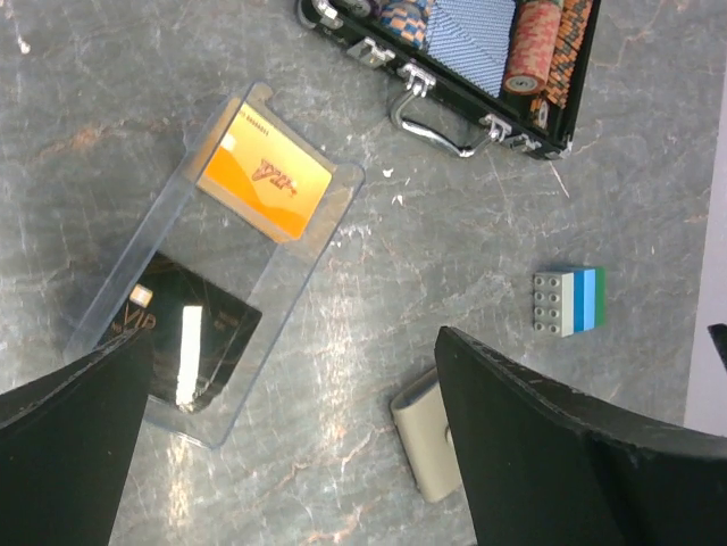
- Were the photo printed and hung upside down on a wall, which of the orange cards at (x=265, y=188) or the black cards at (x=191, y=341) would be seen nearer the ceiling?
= the black cards
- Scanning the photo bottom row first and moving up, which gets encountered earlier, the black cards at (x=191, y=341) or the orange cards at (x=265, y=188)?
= the black cards
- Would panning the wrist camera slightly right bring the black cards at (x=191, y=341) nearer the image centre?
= no
